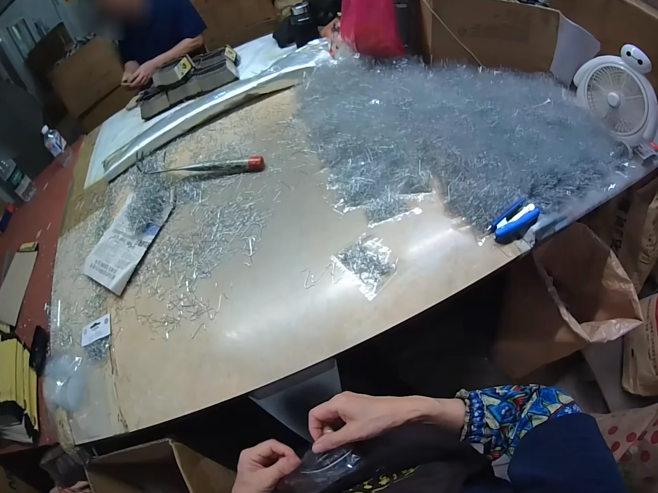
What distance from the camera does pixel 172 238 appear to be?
593mm

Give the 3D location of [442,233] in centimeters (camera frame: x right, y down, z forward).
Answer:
(18.9, -2.3, 50.1)

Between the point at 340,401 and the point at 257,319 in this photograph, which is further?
the point at 257,319

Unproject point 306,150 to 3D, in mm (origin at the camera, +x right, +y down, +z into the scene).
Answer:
(-50, -202, 643)

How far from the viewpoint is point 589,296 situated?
2.363 feet

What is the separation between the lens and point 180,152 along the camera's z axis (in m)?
0.733

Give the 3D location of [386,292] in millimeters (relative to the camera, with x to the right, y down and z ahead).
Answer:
(87, 70, 469)

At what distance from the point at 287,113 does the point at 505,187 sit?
534 millimetres

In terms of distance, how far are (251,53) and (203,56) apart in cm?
17.6

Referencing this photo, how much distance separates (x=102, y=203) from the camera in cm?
70.4

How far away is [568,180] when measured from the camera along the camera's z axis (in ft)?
1.533

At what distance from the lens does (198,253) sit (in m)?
0.563

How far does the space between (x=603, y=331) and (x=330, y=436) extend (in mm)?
727

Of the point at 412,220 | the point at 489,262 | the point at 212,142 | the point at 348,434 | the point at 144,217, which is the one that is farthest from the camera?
the point at 212,142

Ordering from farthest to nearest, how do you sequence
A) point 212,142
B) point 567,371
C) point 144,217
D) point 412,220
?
point 567,371, point 212,142, point 144,217, point 412,220

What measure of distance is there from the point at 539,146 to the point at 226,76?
2.860 ft

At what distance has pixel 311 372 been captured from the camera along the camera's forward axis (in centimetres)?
43.7

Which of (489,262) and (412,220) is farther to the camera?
(412,220)

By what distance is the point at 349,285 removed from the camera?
484 millimetres

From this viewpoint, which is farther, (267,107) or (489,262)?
(267,107)

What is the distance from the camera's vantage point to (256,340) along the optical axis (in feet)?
1.517

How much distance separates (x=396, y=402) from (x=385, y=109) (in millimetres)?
543

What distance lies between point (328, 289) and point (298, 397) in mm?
176
